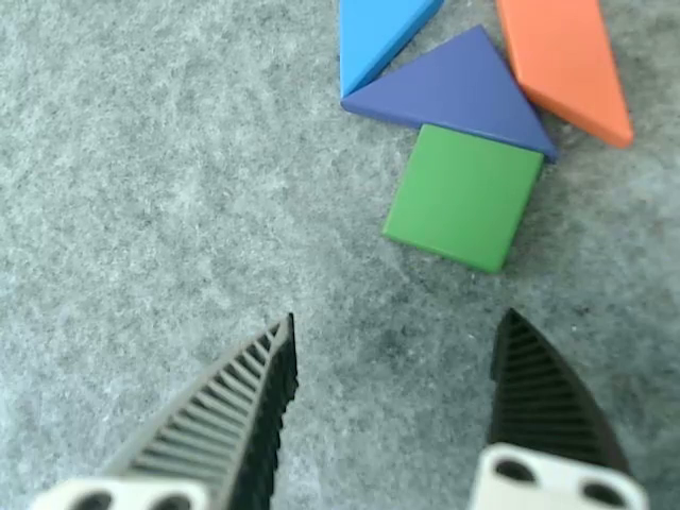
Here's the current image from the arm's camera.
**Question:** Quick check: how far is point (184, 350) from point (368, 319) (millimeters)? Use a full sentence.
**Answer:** Going straight from point (184, 350) to point (368, 319) covers 59 millimeters.

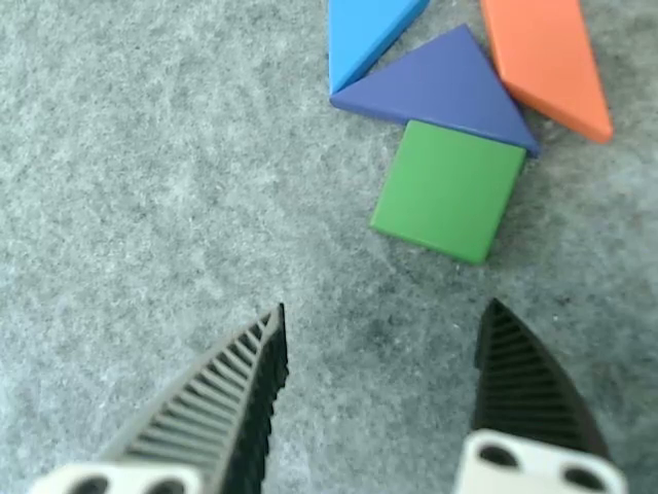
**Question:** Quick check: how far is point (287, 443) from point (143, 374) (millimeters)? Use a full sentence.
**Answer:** Going straight from point (287, 443) to point (143, 374) covers 53 millimeters.

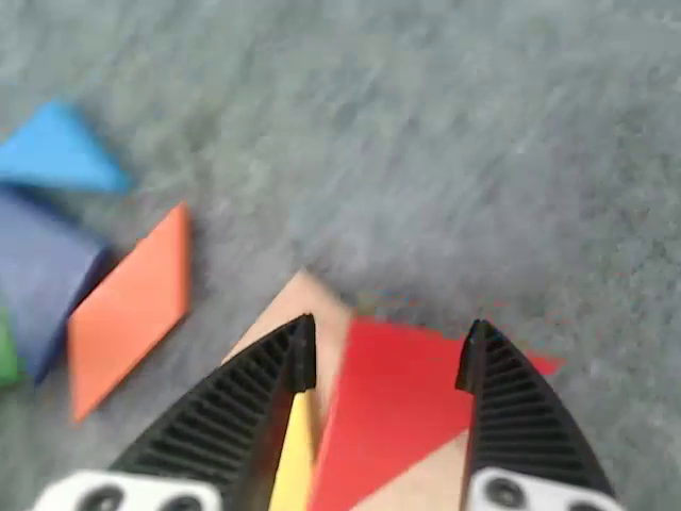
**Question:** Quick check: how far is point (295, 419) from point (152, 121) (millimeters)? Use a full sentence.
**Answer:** Going straight from point (295, 419) to point (152, 121) covers 112 millimeters.

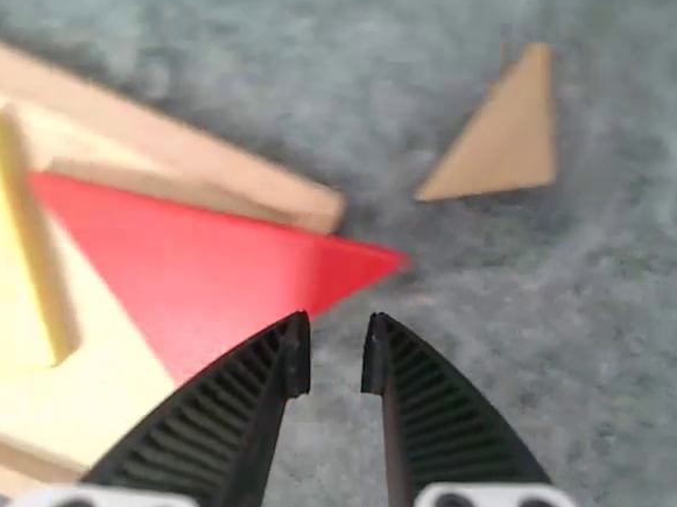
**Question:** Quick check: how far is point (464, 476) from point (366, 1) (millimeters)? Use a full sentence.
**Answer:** Going straight from point (464, 476) to point (366, 1) covers 110 millimeters.

